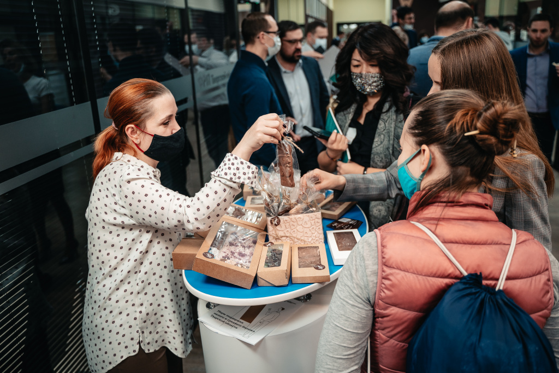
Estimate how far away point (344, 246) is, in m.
1.81
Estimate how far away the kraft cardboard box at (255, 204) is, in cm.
220.1
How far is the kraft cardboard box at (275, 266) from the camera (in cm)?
153.3
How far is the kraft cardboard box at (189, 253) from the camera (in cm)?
158.6
